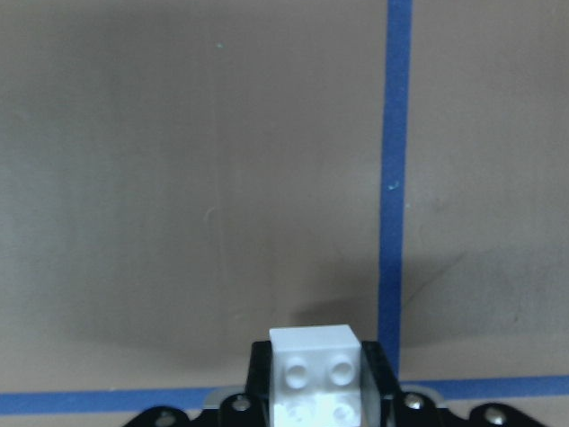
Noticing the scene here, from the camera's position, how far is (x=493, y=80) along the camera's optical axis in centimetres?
17.9

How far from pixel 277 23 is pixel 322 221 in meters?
0.085

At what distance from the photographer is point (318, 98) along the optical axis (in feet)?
0.578

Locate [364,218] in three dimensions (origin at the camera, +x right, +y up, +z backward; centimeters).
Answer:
(3.5, -0.2, -18.3)

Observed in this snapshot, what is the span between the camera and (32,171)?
0.174 m

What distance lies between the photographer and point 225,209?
0.589 feet

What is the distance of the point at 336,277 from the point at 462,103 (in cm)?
9.4

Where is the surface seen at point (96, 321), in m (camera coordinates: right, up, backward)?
(-0.082, -0.047, -0.182)

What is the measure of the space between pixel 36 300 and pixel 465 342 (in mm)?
193

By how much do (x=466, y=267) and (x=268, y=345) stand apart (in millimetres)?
99

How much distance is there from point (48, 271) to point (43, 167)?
4.4cm

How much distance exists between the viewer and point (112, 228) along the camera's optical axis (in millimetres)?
178

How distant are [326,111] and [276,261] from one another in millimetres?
68

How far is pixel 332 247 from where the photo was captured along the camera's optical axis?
184mm

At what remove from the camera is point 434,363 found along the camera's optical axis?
0.193 m

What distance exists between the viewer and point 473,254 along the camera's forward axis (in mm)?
188

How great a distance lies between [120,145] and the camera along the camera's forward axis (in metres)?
0.174

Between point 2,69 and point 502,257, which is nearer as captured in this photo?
point 2,69

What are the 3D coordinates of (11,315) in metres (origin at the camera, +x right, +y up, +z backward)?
(-0.118, -0.044, -0.180)
